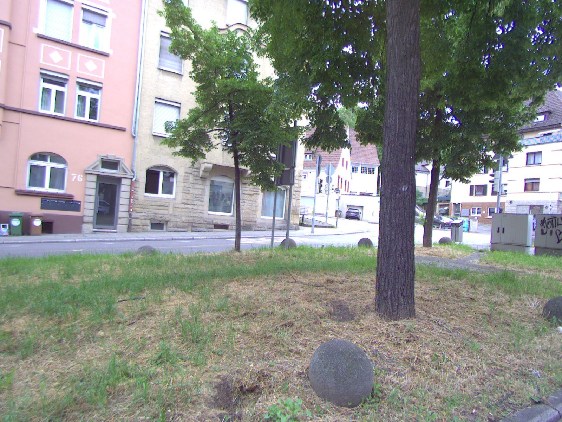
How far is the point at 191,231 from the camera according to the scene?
16781 mm

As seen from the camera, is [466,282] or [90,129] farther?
[90,129]

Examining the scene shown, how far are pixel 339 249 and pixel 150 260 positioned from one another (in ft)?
16.0

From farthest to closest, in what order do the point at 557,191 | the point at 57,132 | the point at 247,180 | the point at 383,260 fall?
the point at 557,191 > the point at 57,132 > the point at 247,180 > the point at 383,260

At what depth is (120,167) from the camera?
52.8 ft

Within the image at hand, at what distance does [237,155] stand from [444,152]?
712 cm

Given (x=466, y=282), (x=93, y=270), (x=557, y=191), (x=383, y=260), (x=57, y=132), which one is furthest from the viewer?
(x=557, y=191)

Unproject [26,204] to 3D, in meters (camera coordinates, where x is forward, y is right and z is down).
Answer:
(14.16, -10.83, -0.25)

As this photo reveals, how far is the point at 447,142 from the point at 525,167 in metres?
39.9

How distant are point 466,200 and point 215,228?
148ft

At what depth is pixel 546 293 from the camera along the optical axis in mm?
5637

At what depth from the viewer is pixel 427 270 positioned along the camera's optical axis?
21.9 feet

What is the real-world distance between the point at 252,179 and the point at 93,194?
10.8 metres

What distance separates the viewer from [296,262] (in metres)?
6.59

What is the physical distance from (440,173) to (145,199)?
13032 mm

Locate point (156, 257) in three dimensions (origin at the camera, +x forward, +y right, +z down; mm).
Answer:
(6506, -2390, 860)

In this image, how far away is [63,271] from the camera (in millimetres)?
5195

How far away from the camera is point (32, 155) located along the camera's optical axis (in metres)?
14.7

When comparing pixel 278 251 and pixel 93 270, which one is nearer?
pixel 93 270

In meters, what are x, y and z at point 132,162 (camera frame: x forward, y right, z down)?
(16.43, -7.20, -2.26)

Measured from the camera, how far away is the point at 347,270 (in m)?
6.15

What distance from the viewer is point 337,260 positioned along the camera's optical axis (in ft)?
22.4

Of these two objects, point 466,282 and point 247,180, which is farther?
point 247,180
